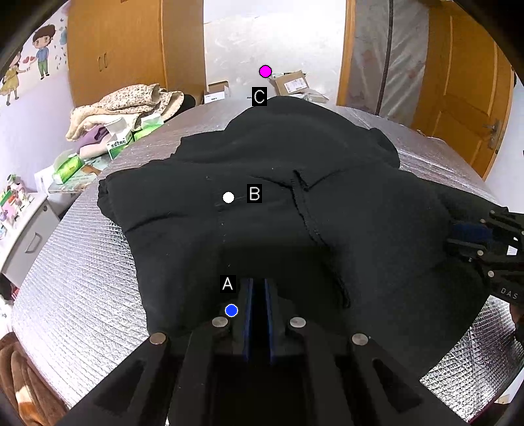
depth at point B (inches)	6
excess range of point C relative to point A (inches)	38
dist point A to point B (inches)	3
